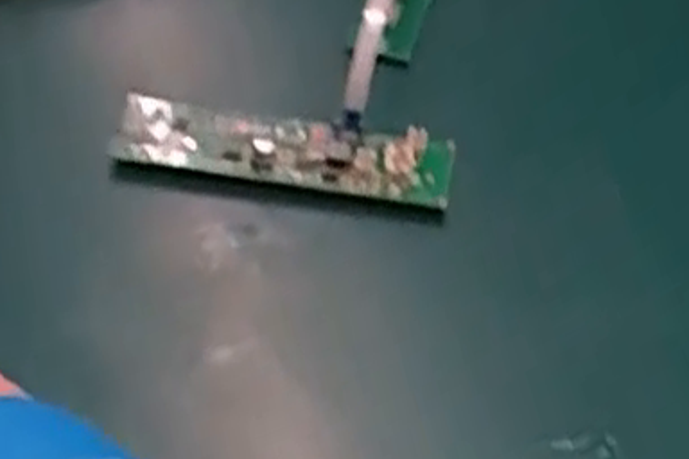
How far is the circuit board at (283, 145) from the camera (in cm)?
30.8
